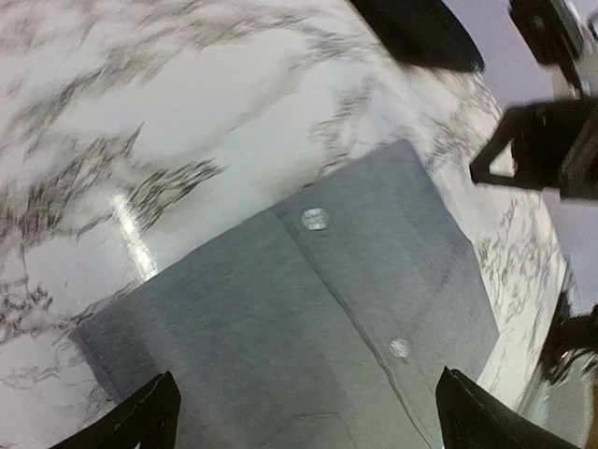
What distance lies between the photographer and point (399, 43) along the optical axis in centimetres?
31.0

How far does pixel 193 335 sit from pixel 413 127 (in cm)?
27.5

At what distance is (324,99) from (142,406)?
241 millimetres

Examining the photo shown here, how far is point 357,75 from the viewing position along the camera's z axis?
0.905 ft

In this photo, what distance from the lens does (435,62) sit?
0.35m

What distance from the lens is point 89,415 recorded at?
0.11 meters

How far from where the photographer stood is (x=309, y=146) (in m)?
0.22

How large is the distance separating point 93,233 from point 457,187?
0.33 metres

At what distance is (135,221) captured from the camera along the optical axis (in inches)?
5.94

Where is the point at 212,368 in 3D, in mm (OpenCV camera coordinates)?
(-47, 70, 145)

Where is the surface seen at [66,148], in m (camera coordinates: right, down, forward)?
(-0.133, -0.046, 0.138)

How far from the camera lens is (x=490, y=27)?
47.0cm

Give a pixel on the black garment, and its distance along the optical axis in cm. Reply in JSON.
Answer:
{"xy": [416, 32], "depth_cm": 31.8}

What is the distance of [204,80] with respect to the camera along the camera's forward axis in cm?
19.2

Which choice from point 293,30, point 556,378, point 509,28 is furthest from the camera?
point 509,28

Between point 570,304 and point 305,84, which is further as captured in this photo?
point 570,304

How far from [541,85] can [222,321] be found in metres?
0.66

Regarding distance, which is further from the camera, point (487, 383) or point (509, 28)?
point (509, 28)
